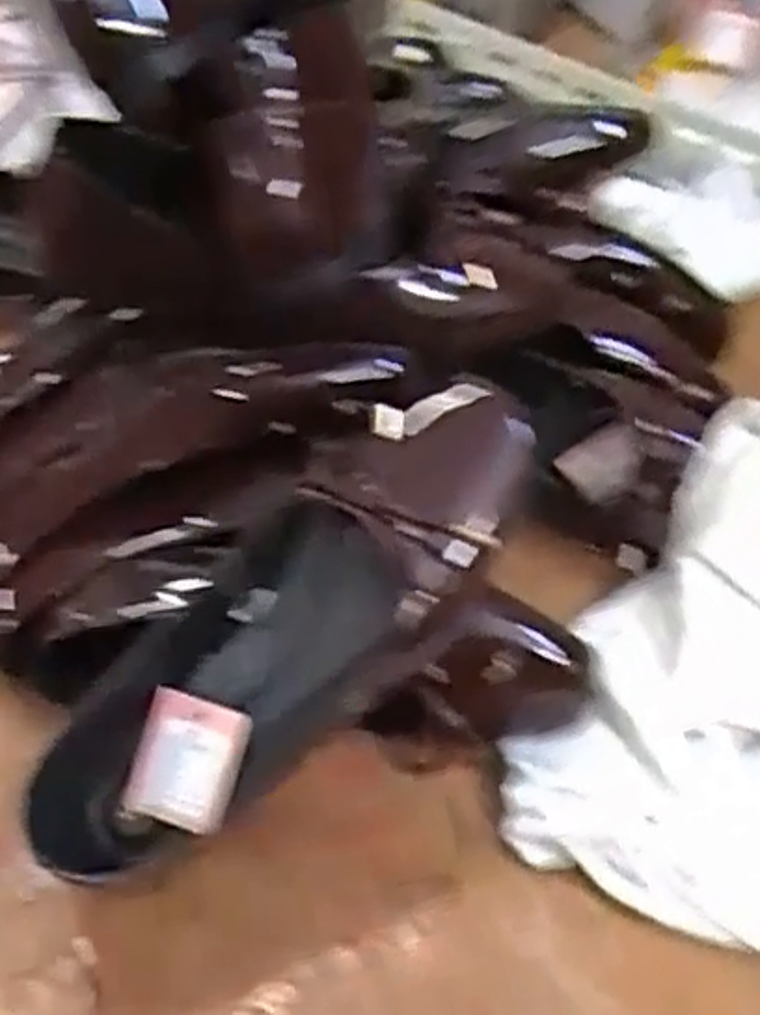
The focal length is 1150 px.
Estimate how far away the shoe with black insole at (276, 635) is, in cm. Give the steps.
Edge pixels: (55, 875), (518, 412)
Actual size ≈ 26.1 cm
Apparent size = √((518 − 55)² + (875 − 412)²) = 655 px
Distance = focal length × actual size / apparent size = 1150 × 26.1 / 655 = 45.8 cm
